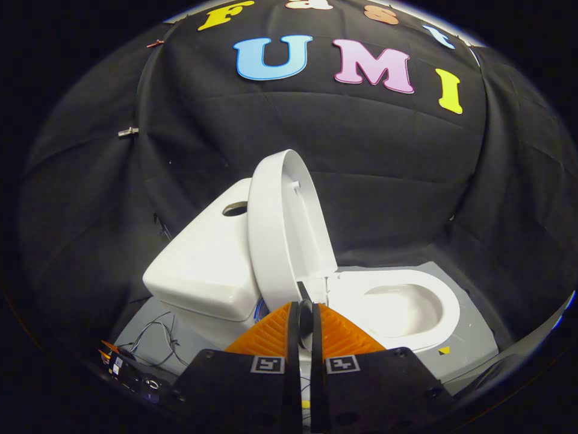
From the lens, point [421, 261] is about 100.8 cm away.
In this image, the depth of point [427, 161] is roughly 72.2 cm.
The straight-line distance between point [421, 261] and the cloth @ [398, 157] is 77.0 cm.
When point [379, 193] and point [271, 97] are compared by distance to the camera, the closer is point [271, 97].
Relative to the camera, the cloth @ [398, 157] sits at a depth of 72.7 cm.
